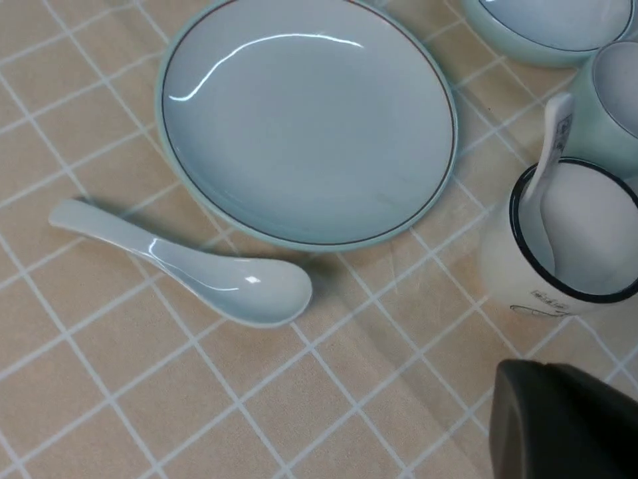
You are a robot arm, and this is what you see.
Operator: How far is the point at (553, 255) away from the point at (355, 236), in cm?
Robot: Approximately 12 cm
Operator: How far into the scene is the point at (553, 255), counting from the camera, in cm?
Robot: Approximately 35 cm
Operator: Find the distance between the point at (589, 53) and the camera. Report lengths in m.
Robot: Approximately 0.41 m
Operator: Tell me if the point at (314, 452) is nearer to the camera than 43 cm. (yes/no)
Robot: Yes
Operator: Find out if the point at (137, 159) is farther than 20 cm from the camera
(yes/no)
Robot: Yes
